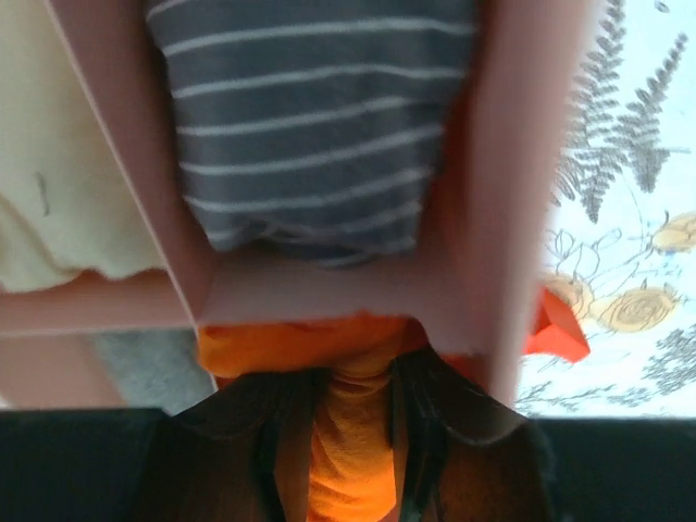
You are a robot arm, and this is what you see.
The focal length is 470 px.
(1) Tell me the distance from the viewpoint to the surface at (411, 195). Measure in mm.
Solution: Somewhere near 81 mm.
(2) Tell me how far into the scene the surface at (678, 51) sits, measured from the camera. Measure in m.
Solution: The camera is 0.123 m from the surface at (678, 51).
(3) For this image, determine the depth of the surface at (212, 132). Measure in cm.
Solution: Looks like 7.5 cm.
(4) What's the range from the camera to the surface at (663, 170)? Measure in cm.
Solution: About 14.6 cm from the camera.
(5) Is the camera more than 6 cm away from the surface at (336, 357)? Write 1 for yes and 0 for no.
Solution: 1
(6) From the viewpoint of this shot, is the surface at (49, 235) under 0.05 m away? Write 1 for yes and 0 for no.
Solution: 0
